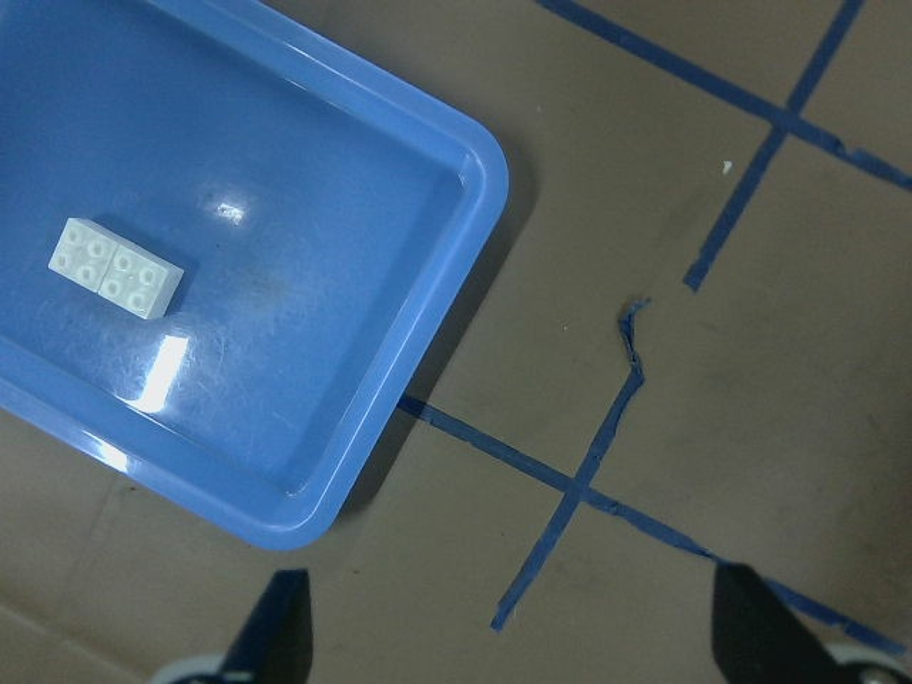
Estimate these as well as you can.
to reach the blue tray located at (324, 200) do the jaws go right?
no

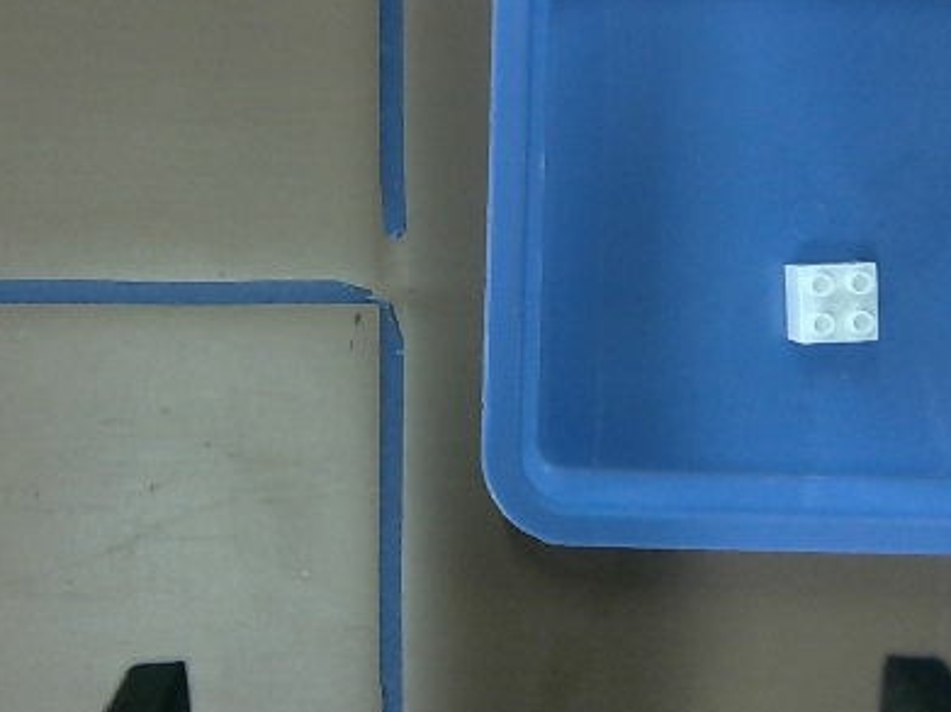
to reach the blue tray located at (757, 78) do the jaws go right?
yes

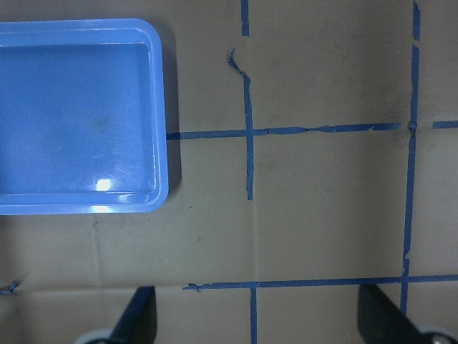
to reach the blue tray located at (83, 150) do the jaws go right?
no

